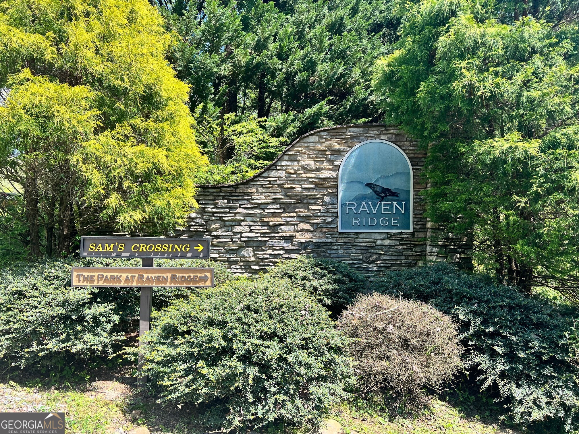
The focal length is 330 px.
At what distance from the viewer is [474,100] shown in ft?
14.3

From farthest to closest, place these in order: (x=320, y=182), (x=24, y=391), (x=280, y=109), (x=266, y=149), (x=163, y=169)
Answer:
1. (x=280, y=109)
2. (x=266, y=149)
3. (x=320, y=182)
4. (x=163, y=169)
5. (x=24, y=391)

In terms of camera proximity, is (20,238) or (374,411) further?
(20,238)

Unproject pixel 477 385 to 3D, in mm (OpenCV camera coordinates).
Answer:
(2024, 1817, 3562)

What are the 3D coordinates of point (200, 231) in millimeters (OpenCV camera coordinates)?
(-1592, 258, 5895)

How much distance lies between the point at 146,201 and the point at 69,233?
4.90ft

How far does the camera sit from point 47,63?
4.22 m

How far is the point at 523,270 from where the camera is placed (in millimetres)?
4672

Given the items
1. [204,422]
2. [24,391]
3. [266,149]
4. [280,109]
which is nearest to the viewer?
[204,422]

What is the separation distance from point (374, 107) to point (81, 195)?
295 inches

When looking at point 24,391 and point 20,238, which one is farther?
point 20,238

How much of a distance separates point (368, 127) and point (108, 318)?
4.97m

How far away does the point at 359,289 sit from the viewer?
477cm

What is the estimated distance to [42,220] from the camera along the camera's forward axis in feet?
16.6

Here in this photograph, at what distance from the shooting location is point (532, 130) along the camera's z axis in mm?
4383

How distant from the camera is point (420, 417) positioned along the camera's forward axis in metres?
3.14

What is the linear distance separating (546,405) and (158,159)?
4.96m

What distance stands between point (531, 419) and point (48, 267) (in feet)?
17.3

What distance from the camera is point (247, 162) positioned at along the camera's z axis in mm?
8102

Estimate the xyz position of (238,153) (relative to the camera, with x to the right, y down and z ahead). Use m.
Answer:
(-1.29, -1.61, 8.40)

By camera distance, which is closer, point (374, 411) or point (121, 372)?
point (374, 411)

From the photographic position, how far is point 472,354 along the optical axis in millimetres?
3371

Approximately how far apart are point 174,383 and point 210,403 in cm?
43
